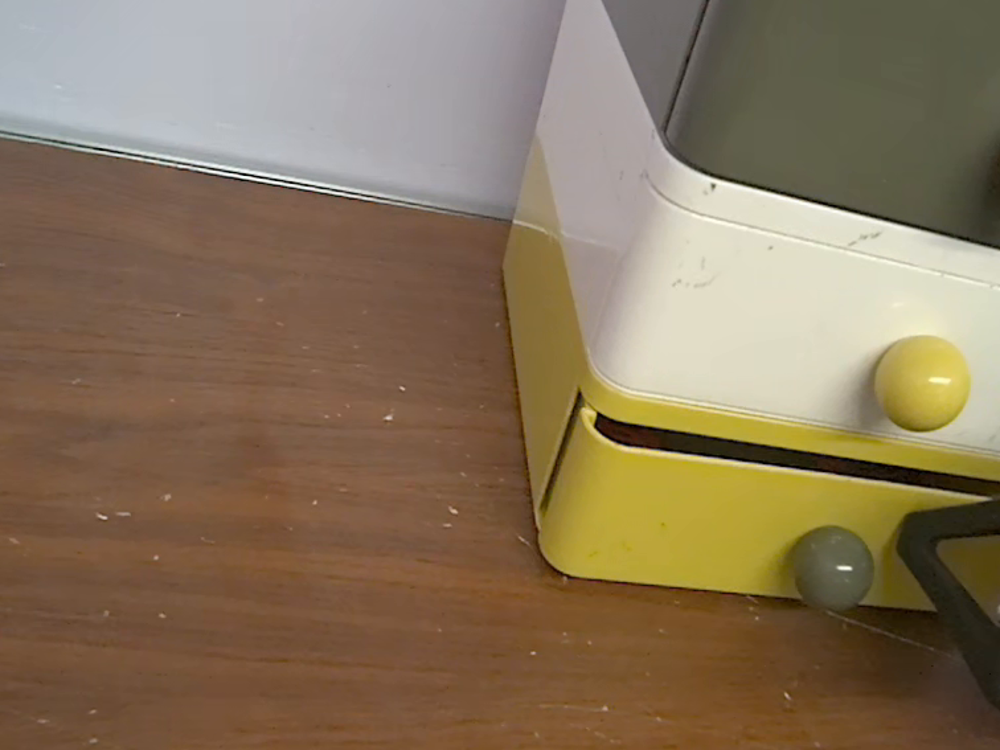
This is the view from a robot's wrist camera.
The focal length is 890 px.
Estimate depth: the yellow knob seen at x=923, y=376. 280 millimeters
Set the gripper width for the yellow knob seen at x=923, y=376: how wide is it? 29 millimeters
